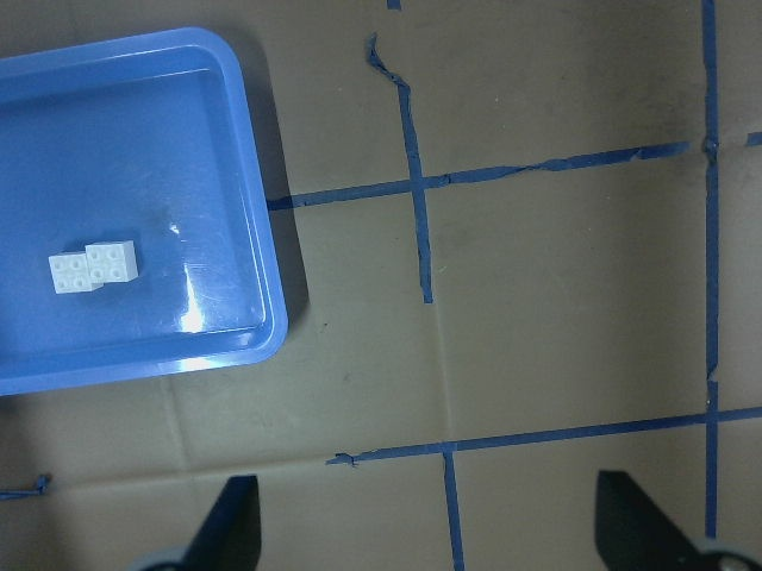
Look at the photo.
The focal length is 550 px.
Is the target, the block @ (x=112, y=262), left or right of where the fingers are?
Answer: From what I can see, left.
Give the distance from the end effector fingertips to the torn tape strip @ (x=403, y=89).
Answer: My estimate: 35 centimeters.
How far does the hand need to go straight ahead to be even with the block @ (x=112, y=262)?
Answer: 30 centimeters forward.
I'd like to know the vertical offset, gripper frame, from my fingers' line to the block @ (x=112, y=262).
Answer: Offset is 4 centimeters up.
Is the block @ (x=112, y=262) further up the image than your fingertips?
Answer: Yes.
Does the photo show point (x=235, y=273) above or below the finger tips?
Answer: Point (x=235, y=273) appears above the finger tips in the photo.
